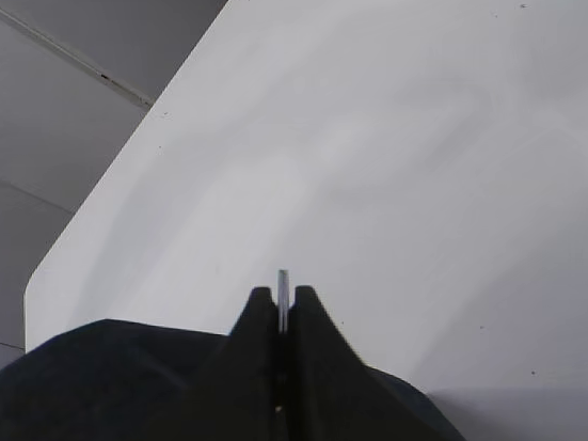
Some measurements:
* **pixel 63,179 camera range:** 1.55 m
* **pixel 555,127 depth value:** 0.28 m
* **range to pixel 411,171:** 0.34 m
* **pixel 320,177 depth:** 0.40 m
